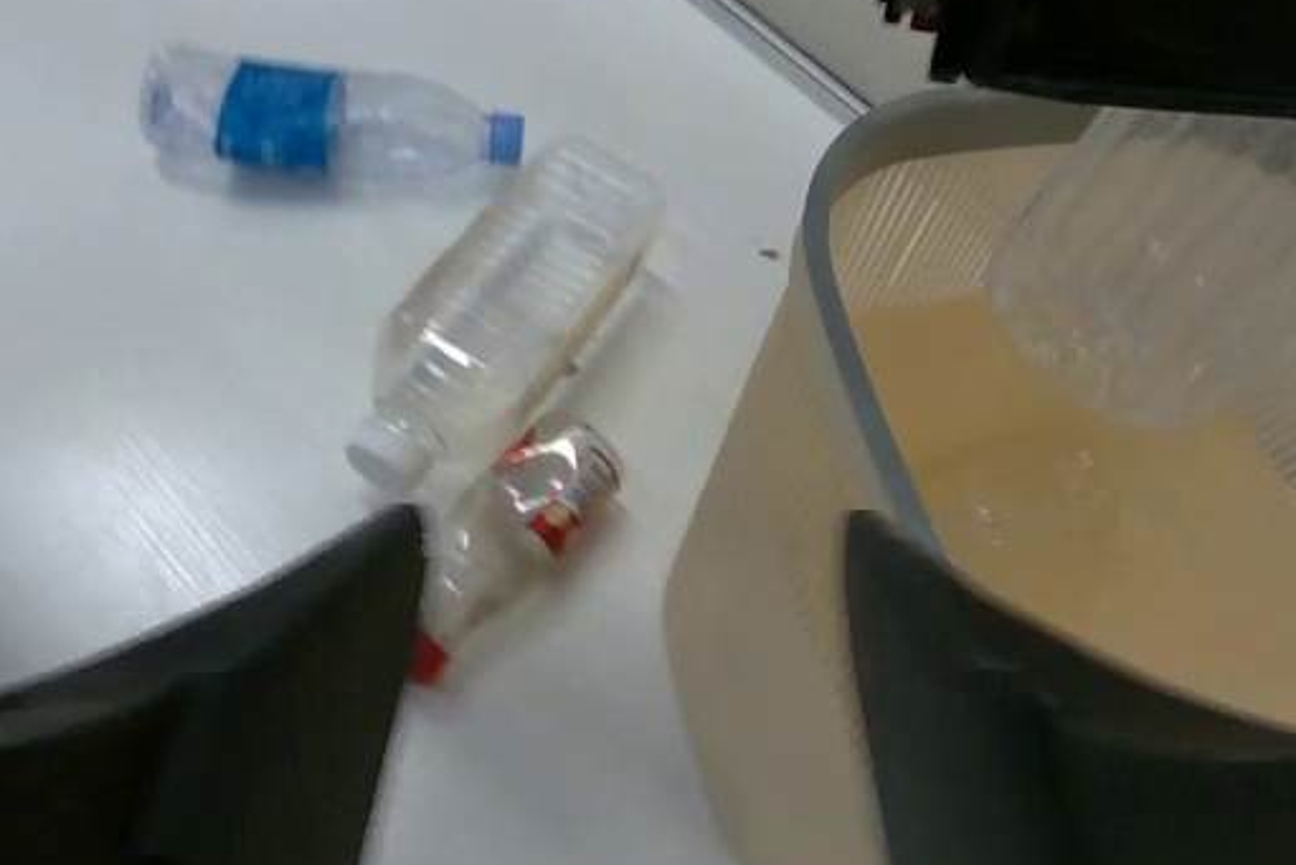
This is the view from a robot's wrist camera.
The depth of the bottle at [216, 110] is 0.58 metres.
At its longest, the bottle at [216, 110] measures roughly 0.22 metres.
